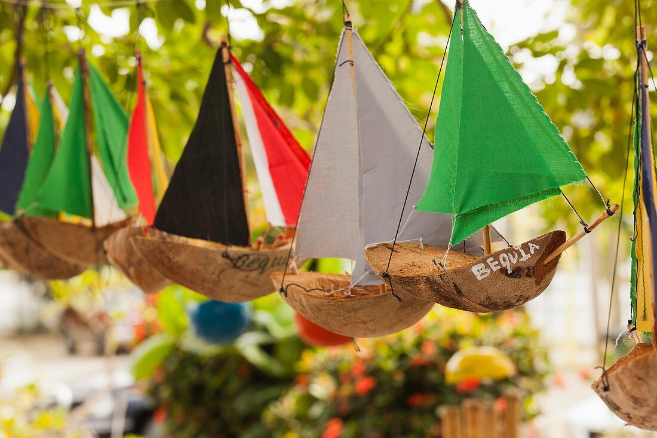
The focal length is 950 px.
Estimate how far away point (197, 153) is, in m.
0.813
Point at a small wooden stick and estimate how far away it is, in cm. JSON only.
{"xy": [580, 234], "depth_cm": 59.4}
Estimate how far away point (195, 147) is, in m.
0.814
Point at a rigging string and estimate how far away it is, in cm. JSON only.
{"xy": [418, 153], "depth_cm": 67.1}
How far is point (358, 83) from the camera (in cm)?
73.2
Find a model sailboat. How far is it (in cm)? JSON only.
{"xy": [361, 202], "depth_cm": 74.8}
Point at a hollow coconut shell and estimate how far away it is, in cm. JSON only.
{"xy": [470, 273], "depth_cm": 61.6}
